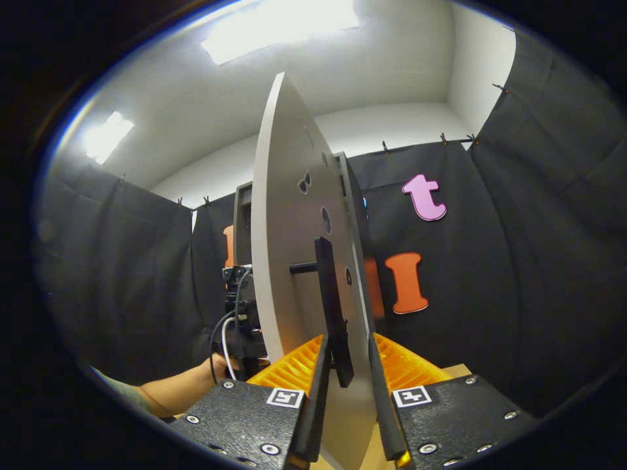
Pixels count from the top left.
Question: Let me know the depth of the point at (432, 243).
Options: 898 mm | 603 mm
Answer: 898 mm

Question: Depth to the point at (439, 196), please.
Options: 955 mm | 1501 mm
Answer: 955 mm

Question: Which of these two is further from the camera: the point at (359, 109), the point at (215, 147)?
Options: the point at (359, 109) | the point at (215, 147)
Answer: the point at (215, 147)

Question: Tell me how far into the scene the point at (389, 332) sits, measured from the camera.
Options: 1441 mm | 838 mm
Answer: 838 mm

